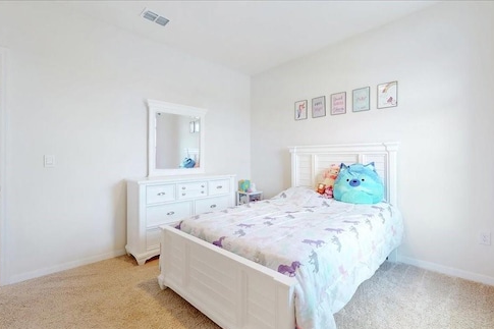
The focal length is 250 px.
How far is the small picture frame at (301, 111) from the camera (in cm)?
366.2
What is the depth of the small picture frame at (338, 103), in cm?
321.9
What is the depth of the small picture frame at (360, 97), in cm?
301.2
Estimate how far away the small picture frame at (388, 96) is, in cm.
279.7
